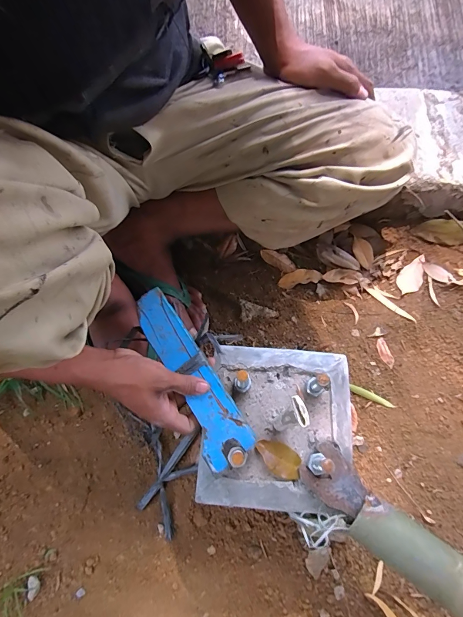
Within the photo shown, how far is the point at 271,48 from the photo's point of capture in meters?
0.417

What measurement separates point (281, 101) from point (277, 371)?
35.4 cm

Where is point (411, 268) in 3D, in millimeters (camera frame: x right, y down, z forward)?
(317, -70, 585)

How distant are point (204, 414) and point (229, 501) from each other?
0.369 ft

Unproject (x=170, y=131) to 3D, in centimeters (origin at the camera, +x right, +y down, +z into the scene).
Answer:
(-7.3, -21.2, 39.8)

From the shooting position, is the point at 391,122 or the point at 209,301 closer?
the point at 391,122

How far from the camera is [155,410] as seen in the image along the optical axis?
388mm

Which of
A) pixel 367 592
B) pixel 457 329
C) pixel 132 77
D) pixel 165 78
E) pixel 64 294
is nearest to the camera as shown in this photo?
pixel 64 294

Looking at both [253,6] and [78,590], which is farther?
[78,590]

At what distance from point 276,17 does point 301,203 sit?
0.704 ft

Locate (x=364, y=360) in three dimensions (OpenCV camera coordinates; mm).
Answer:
(215, 84, 536)

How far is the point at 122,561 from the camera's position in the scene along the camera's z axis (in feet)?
1.548

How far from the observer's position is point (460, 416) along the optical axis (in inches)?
19.33

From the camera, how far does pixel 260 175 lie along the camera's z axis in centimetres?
43.7

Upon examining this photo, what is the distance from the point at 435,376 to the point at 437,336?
66mm

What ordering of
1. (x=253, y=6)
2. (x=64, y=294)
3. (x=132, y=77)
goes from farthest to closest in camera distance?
1. (x=253, y=6)
2. (x=132, y=77)
3. (x=64, y=294)

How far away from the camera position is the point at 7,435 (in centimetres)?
52.4

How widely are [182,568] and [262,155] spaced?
57.3 cm

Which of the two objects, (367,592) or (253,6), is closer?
(253,6)

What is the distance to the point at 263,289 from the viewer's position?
0.611 m

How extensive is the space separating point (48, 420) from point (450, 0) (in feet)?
4.171

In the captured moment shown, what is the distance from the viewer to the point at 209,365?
1.437 feet

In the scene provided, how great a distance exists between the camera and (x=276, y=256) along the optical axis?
62.5 centimetres
